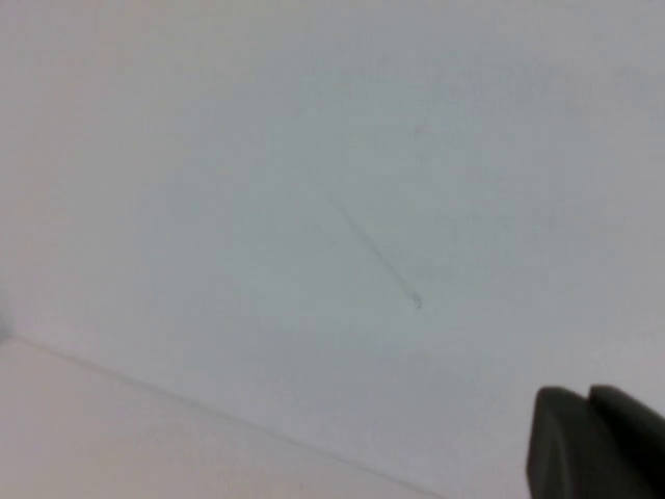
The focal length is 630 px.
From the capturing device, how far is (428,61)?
1.222 feet

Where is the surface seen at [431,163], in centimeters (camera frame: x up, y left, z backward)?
(6.0, -6.9, -40.4)

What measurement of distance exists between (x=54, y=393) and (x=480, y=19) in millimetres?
581

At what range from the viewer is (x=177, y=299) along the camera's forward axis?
0.59m

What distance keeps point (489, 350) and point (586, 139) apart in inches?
6.79

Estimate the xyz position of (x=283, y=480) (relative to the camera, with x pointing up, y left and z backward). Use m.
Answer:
(-0.205, 0.037, -0.577)

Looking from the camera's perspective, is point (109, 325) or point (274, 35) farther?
point (109, 325)

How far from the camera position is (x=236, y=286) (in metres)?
0.55

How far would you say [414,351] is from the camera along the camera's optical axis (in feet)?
1.62

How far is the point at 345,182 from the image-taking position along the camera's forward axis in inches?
17.39

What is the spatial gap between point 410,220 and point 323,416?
0.775 ft

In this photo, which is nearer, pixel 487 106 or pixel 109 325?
pixel 487 106

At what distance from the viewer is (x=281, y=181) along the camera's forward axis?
1.531ft

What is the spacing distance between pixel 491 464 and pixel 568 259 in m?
0.21

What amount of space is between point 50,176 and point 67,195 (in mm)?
23

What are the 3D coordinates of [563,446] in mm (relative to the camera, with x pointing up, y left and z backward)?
(-27, -34, -91)

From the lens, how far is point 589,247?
387 mm

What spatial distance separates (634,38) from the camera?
0.32 metres

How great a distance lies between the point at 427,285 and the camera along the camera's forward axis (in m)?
0.46
